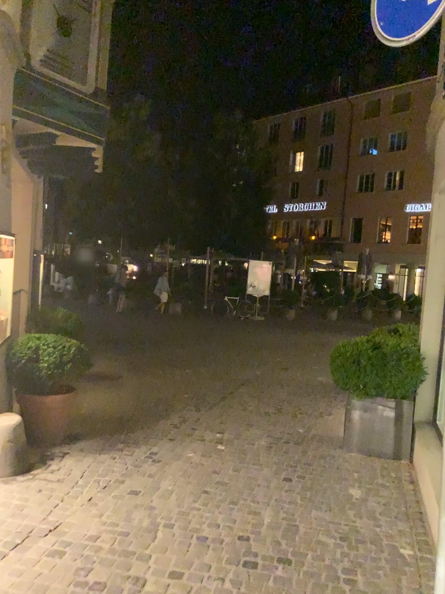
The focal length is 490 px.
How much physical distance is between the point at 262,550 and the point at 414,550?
95cm

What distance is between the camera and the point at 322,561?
9.37ft

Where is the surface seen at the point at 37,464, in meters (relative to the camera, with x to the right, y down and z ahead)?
(-1.52, 1.43, 4.08)

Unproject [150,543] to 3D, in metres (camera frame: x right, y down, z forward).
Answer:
(-0.42, 1.50, 2.95)

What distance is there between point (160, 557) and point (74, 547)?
19.8 inches

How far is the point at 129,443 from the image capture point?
4660 mm

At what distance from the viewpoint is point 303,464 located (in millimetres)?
4363

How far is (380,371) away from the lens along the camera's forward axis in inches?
184

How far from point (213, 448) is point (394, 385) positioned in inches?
69.8

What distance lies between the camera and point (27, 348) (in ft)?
14.5

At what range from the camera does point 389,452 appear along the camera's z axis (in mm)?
4711

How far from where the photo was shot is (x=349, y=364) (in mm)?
4918

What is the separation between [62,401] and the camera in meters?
4.54

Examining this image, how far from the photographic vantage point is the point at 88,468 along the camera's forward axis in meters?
4.03

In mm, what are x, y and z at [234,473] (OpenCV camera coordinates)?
(102, 1501, 4066)
